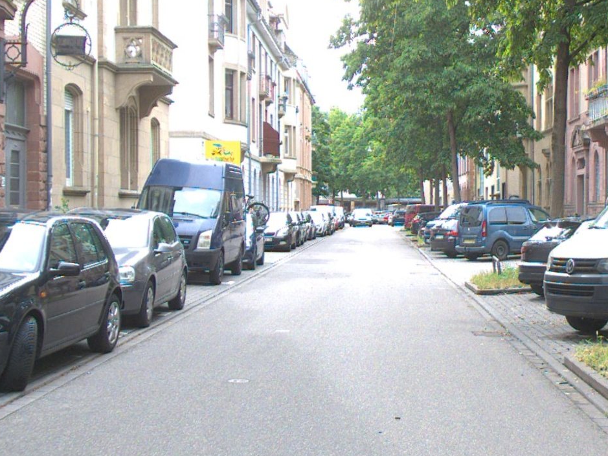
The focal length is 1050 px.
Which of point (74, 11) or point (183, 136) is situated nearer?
point (74, 11)

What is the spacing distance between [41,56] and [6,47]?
6.39 feet

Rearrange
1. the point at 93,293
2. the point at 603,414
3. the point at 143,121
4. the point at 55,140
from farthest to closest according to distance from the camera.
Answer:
the point at 143,121, the point at 55,140, the point at 93,293, the point at 603,414

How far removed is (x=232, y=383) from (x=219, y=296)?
9662mm

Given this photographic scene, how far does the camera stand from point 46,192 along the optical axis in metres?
20.9

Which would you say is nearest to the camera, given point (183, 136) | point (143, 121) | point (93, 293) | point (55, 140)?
point (93, 293)

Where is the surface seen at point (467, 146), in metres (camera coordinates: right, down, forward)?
(8.85, -4.19, 56.04)

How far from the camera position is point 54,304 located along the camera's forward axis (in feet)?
31.7

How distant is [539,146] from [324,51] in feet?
41.3

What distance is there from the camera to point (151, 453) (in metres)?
6.81

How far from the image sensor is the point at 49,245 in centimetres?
987

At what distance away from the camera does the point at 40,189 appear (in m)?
20.5

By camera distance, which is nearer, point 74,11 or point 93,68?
point 74,11

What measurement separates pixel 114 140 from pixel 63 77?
350 centimetres

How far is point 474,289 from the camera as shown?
68.7 ft

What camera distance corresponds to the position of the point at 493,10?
24021mm

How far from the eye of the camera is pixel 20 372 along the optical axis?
29.4ft

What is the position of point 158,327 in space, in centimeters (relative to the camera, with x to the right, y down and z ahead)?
(-190, 125, 1408)

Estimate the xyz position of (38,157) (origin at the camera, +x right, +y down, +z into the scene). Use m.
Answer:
(-5.03, -1.29, 20.51)

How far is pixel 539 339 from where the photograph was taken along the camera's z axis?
12.9 meters

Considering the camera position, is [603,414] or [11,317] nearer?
[603,414]

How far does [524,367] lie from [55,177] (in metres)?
13.3

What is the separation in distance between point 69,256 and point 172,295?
5.19 metres
